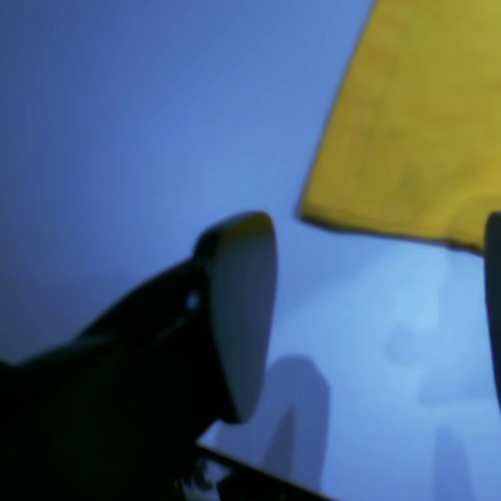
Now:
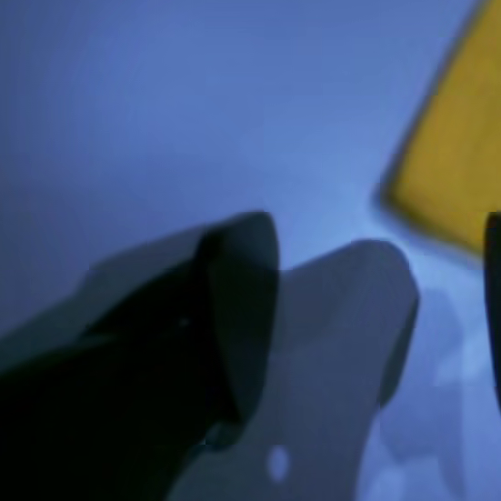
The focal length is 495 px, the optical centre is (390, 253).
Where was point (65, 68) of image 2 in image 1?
[76, 181]
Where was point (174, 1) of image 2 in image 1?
[130, 127]
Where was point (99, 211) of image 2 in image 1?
[109, 253]
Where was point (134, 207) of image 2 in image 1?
[128, 246]
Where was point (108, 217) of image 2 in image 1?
[115, 255]
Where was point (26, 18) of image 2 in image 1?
[52, 162]
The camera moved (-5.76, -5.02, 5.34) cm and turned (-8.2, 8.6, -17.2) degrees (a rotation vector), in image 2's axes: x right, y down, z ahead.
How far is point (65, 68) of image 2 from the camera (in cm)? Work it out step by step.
Same point in image 1: (76, 181)
Lens distortion: small
Corrected for the turn = (76, 181) rotated by (8.2, -8.6, 17.2) degrees = (-4, -24)
Disparity in y = -24 - 68 = -92 px
Pixels from centre = -24 - 253 = -277 px
Depth = (focal length * move down - pixels from centre * move ahead) / disparity = (495 * (-5.02) - (-277) * 5.34) / (-92) = (-2484.9 - (-1479.18)) / (-92) = -1005.72 / (-92) = 10.9 cm
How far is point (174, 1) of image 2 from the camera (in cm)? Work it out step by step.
Same point in image 1: (130, 127)
Lens distortion: small
Corrected for the turn = (130, 127) rotated by (8.2, -8.6, 17.2) degrees = (77, -64)
Disparity in x = 77 - 174 = -97 px
Pixels from centre = 77 - 390 = -313 px
Depth = (focal length * move right - pixels from centre * move ahead) / disparity = (495 * (-5.76) - (-313) * 5.34) / (-97) = (-2851.2 - (-1671.42)) / (-97) = -1179.78 / (-97) = 12.2 cm
